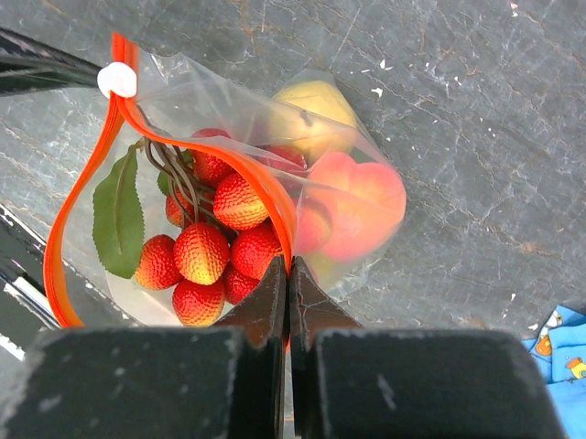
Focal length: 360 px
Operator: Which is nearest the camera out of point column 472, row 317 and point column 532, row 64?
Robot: point column 532, row 64
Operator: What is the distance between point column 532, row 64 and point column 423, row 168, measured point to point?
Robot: 5.5 in
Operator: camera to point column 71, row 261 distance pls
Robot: 14.7 in
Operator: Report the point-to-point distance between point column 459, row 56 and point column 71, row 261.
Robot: 17.3 in
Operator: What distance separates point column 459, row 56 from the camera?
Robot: 13.2 in
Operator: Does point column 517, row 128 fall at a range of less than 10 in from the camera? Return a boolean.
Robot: false
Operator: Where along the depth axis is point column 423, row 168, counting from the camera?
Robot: 14.1 in
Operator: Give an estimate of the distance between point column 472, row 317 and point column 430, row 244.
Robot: 4.0 in
